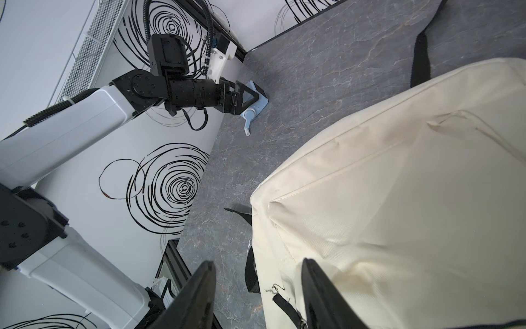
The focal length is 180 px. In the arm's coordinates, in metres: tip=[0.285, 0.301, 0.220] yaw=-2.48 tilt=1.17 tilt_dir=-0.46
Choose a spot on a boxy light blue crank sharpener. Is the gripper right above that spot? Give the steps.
Boxy light blue crank sharpener: at (260, 101)
Spot straight below the gripper: (382, 272)
Offset right in the picture ~ -0.172 m
Offset up in the picture ~ 0.372 m
Picture right, in the arm's axes = (cos(yaw), sin(yaw)) = (cos(-2.48), sin(-2.48)) = (-0.789, -0.614)
Picture up, in the arm's axes = (-sin(yaw), cos(yaw)) = (0.614, -0.789)
Move = offset right * picture right + offset up * picture up = -0.172 * (-0.789, -0.614) + 0.372 * (0.614, -0.789) = (0.364, -0.188) m
Target = tip + move = (0.285, 0.301) + (0.364, -0.188) = (0.649, 0.113) m
Length of the move = sqrt(0.364**2 + (-0.188)**2) = 0.410 m
Lined up (within 0.02 m)? 0.410 >= 0.02, so no
